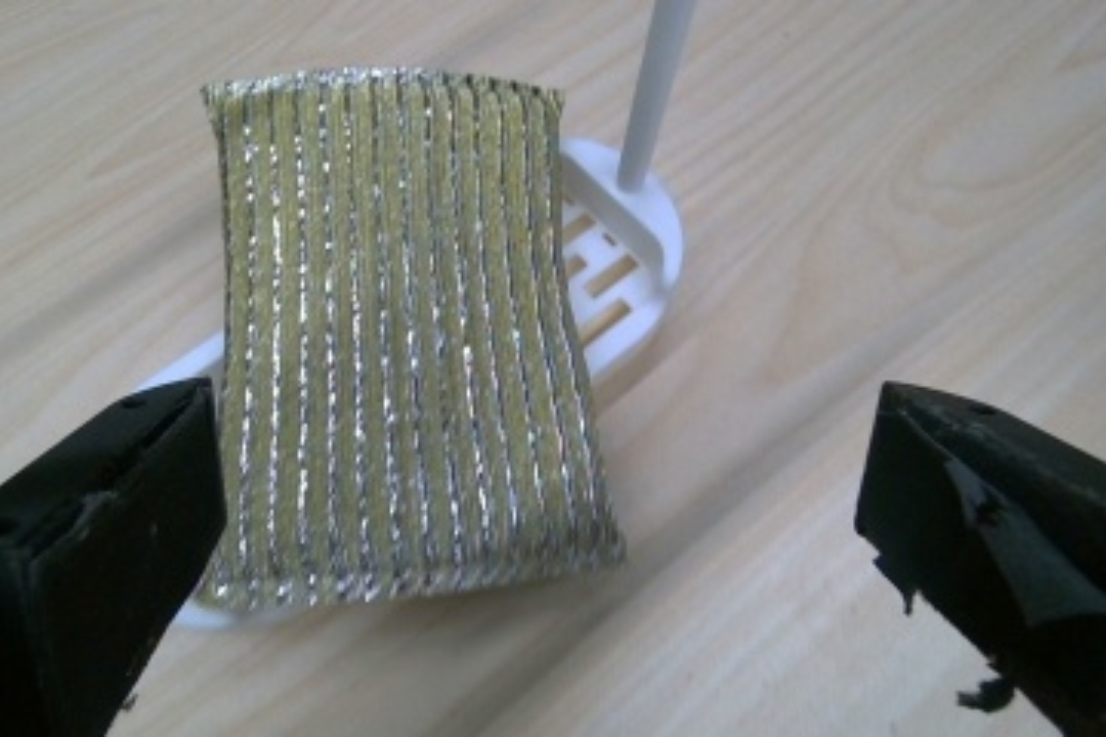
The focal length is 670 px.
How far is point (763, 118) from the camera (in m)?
0.215
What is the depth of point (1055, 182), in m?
0.204
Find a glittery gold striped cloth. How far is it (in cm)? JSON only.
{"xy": [450, 514], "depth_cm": 14.6}
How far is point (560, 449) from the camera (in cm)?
15.2
